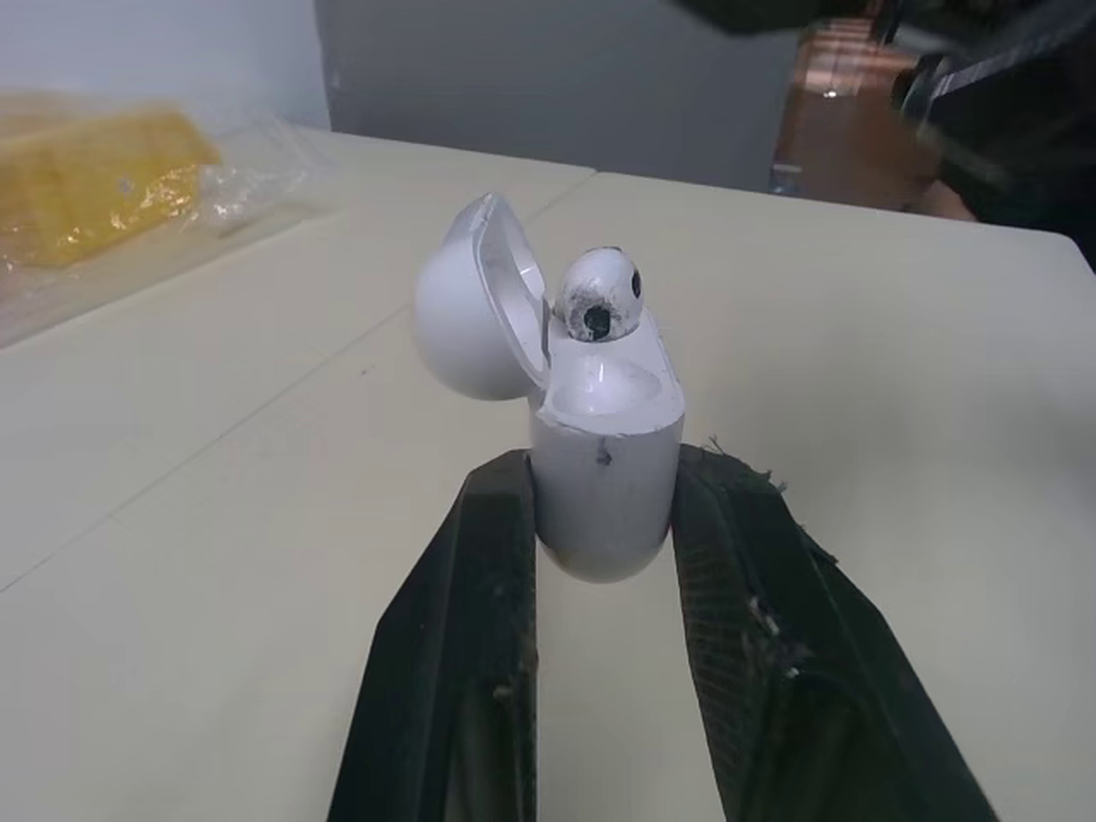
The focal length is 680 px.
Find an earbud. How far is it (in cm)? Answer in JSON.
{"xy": [600, 307], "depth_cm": 8.7}
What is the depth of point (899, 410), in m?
0.306
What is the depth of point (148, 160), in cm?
44.2
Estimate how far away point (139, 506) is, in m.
0.250
